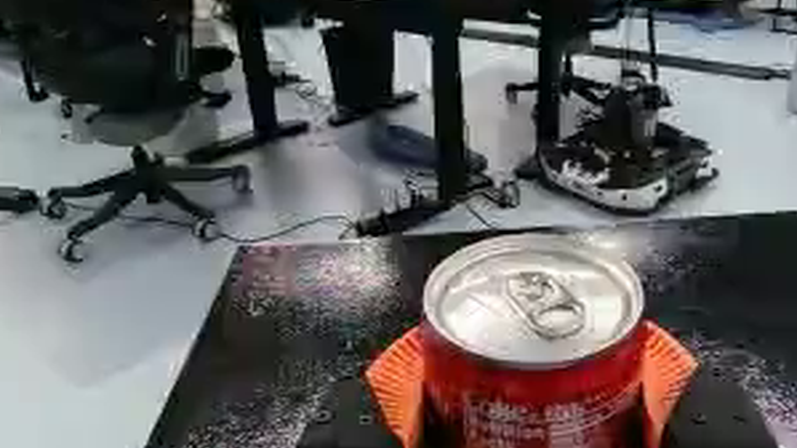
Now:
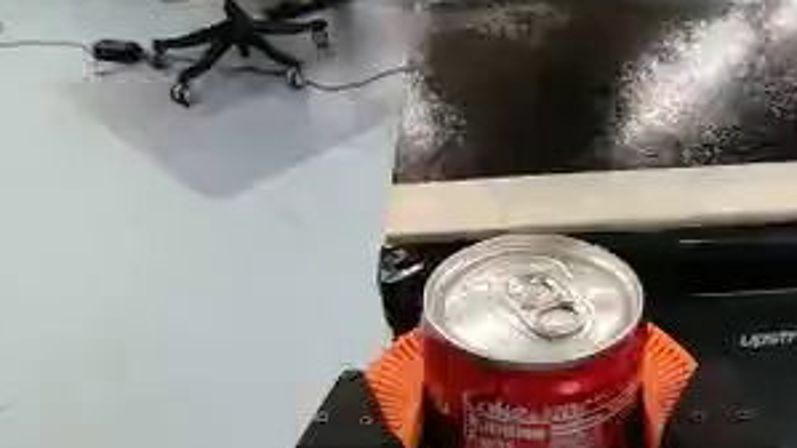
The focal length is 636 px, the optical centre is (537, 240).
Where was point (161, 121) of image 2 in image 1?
[47, 280]
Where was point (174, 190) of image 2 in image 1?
[41, 371]
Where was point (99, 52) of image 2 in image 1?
out of view
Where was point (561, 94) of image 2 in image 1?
out of view
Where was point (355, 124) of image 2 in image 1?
hidden
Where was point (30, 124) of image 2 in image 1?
out of view
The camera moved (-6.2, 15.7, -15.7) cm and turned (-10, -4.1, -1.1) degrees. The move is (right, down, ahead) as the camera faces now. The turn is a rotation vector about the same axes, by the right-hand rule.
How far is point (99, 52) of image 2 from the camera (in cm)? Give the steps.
Match in image 1: out of view, so can't triangulate
Depth by eye ≈ 238.4 cm
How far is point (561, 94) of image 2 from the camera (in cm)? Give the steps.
Match in image 1: out of view, so can't triangulate
Depth by eye ≈ 48.1 cm
